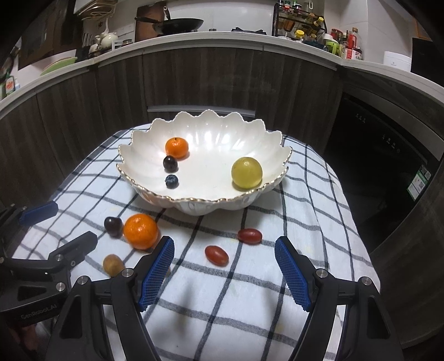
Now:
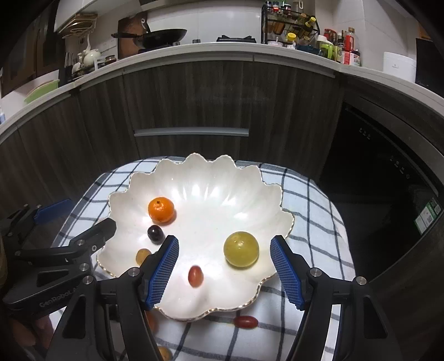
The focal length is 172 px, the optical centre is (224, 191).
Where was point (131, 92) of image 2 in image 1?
[148, 71]
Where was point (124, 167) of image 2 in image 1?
[141, 126]
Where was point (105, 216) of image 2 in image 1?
[120, 157]
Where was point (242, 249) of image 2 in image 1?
[247, 166]
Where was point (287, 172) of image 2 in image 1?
[287, 137]
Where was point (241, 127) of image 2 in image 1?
[247, 108]
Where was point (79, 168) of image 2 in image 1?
[89, 140]
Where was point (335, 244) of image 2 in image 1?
[331, 189]
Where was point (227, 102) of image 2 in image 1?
[237, 85]
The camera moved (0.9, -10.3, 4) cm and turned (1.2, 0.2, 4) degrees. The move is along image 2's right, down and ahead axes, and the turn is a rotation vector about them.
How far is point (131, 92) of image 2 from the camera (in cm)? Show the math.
Match in image 1: (148, 71)
Lens distortion: too large to triangulate
Depth by eye ≈ 61.9 cm
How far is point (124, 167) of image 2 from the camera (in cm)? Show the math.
Match in image 1: (141, 126)
Lens distortion: too large to triangulate
Depth by eye ≈ 41.5 cm
